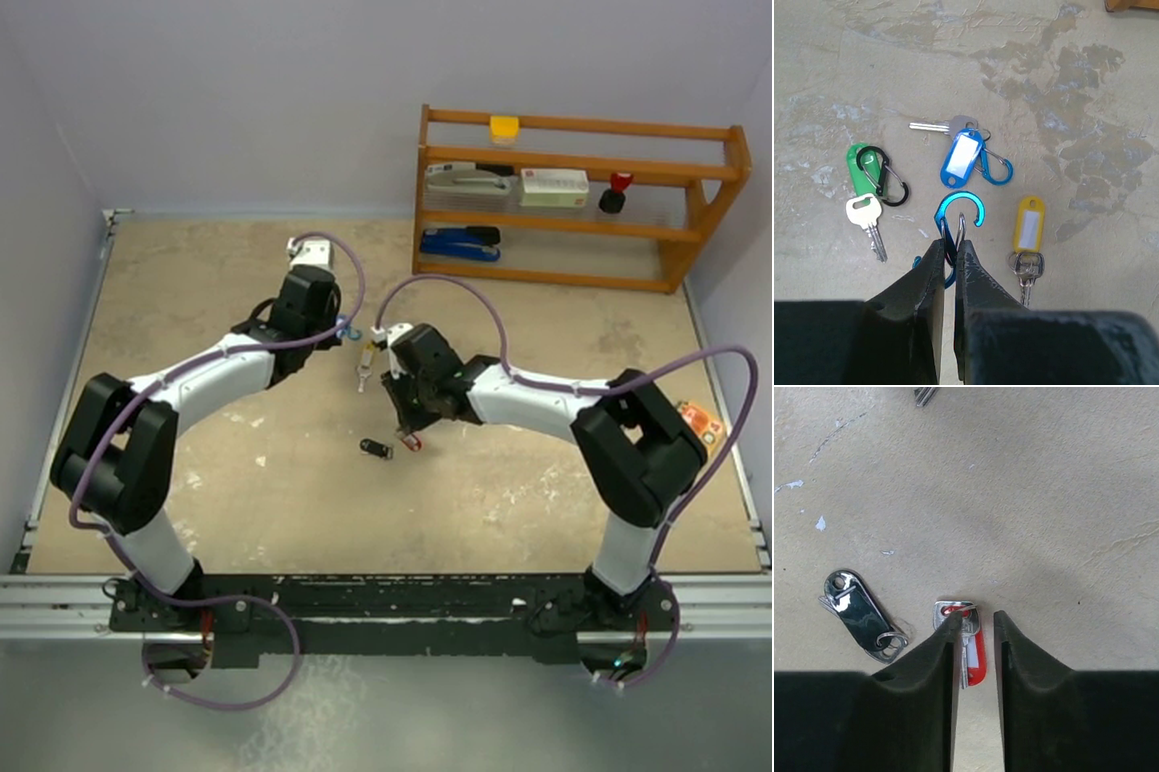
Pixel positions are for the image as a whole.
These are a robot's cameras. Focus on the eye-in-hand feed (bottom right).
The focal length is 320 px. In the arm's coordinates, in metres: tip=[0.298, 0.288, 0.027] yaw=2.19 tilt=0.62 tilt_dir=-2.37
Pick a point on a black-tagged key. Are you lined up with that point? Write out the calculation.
Black-tagged key: pixel (860, 616)
Going straight down, the gripper lands at: (981, 605)
Error right in the picture ≈ -0.063 m
Error up in the picture ≈ -0.006 m
Picture right, in the arm's axes = (cos(yaw), sin(yaw)) = (cos(2.19), sin(2.19)) = (-0.580, 0.814)
Picture up, in the arm's axes = (-sin(yaw), cos(yaw)) = (-0.814, -0.580)
Move = error right × picture right + error up × picture up = -0.063 × (-0.580, 0.814) + (-0.006) × (-0.814, -0.580) = (0.041, -0.048) m
New position = tip + move = (0.298, 0.288) + (0.041, -0.048) = (0.339, 0.240) m
Distance to move = √(0.041² + (-0.048)²) = 0.063 m
Lined up (within 0.02 m)? 0.063 ≥ 0.02, so no
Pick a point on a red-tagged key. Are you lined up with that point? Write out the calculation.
Red-tagged key: pixel (972, 659)
Going straight down, the gripper lands at: (981, 605)
Error right in the picture ≈ -0.004 m
Error up in the picture ≈ -0.030 m
Picture right, in the arm's axes = (cos(yaw), sin(yaw)) = (cos(2.19), sin(2.19)) = (-0.580, 0.814)
Picture up, in the arm's axes = (-sin(yaw), cos(yaw)) = (-0.814, -0.580)
Move = error right × picture right + error up × picture up = -0.004 × (-0.580, 0.814) + (-0.030) × (-0.814, -0.580) = (0.027, 0.014) m
New position = tip + move = (0.298, 0.288) + (0.027, 0.014) = (0.325, 0.302) m
Distance to move = √(0.027² + 0.014²) = 0.030 m
Lined up (within 0.02 m)? 0.030 ≥ 0.02, so no
